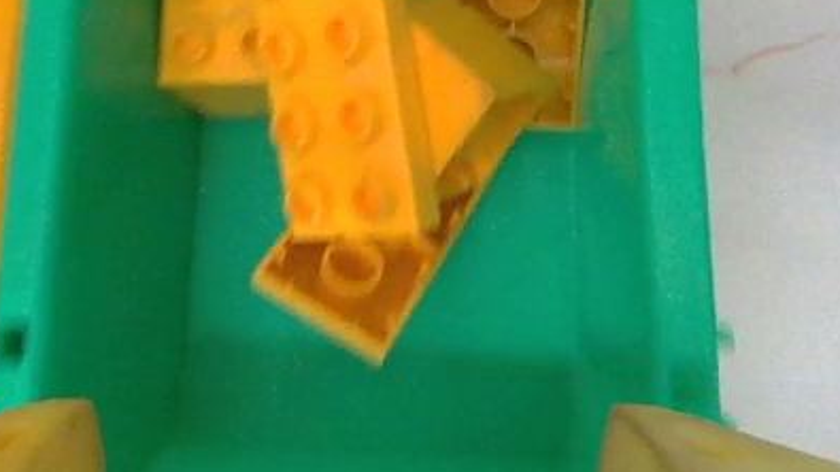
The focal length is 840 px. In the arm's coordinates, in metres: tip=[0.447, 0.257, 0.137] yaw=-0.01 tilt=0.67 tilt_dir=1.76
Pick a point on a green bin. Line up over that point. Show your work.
Green bin: at (281, 468)
Going straight down, the gripper lands at: (421, 366)
Error right in the picture ≈ -0.032 m
Error up in the picture ≈ -0.023 m
Picture right, in the arm's axes = (cos(yaw), sin(yaw)) = (cos(-0.01), sin(-0.01)) = (1.000, -0.010)
Picture up, in the arm's axes = (-sin(yaw), cos(yaw)) = (0.010, 1.000)
Move = error right * picture right + error up * picture up = -0.032 * (1.000, -0.010) + (-0.023) * (0.010, 1.000) = (-0.032, -0.023) m
Target = tip + move = (0.447, 0.257) + (-0.032, -0.023) = (0.415, 0.234) m
Distance to move = sqrt((-0.032)^2 + (-0.023)^2) = 0.039 m
Lined up before the move (within 0.02 m)? 0.039 >= 0.02, so no
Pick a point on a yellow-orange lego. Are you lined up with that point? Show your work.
Yellow-orange lego: at (356, 288)
Going straight down, the gripper lands at: (421, 366)
Error right in the picture ≈ -0.010 m
Error up in the picture ≈ 0.018 m
Picture right, in the arm's axes = (cos(yaw), sin(yaw)) = (cos(-0.01), sin(-0.01)) = (1.000, -0.010)
Picture up, in the arm's axes = (-sin(yaw), cos(yaw)) = (0.010, 1.000)
Move = error right * picture right + error up * picture up = -0.010 * (1.000, -0.010) + 0.018 * (0.010, 1.000) = (-0.010, 0.018) m
Target = tip + move = (0.447, 0.257) + (-0.010, 0.018) = (0.437, 0.275) m
Distance to move = sqrt((-0.010)^2 + 0.018^2) = 0.021 m
Lined up (within 0.02 m)? 0.021 >= 0.02, so no
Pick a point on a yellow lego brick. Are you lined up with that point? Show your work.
Yellow lego brick: at (337, 49)
Going straight down, the gripper lands at: (421, 366)
Error right in the picture ≈ -0.012 m
Error up in the picture ≈ 0.063 m
Picture right, in the arm's axes = (cos(yaw), sin(yaw)) = (cos(-0.01), sin(-0.01)) = (1.000, -0.010)
Picture up, in the arm's axes = (-sin(yaw), cos(yaw)) = (0.010, 1.000)
Move = error right * picture right + error up * picture up = -0.012 * (1.000, -0.010) + 0.063 * (0.010, 1.000) = (-0.011, 0.063) m
Target = tip + move = (0.447, 0.257) + (-0.011, 0.063) = (0.436, 0.320) m
Distance to move = sqrt((-0.011)^2 + 0.063^2) = 0.064 m
Lined up (within 0.02 m)? 0.064 >= 0.02, so no
